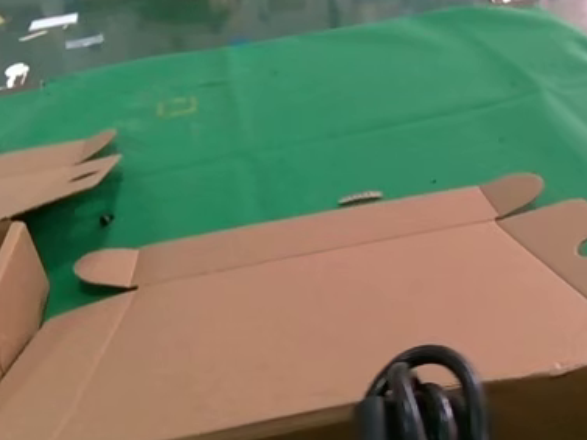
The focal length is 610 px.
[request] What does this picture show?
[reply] It shows opened brown cardboard packaging on a green surface, with a looped black cable in the foreground.
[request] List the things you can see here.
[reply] Cardboard boxes, black cable, green surface, small debris, floor
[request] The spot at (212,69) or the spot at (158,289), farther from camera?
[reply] The spot at (212,69).
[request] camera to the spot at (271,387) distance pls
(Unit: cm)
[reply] About 25.4 cm.
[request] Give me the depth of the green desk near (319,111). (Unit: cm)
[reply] About 57.1 cm.
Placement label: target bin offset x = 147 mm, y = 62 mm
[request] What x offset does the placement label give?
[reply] The label gives an x offset of 147 mm.
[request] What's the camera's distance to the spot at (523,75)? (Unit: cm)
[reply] About 57.1 cm.
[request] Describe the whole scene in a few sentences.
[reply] An open brown cardboard box with its lid folded out lies on a green surface, and part of another cardboard piece is visible at the left. A coiled black cable is at the bottom of the view, and a few tiny bits of debris are scattered on the green surface. Beyond the far edge is a greyish-green floor with some pale scraps on it.
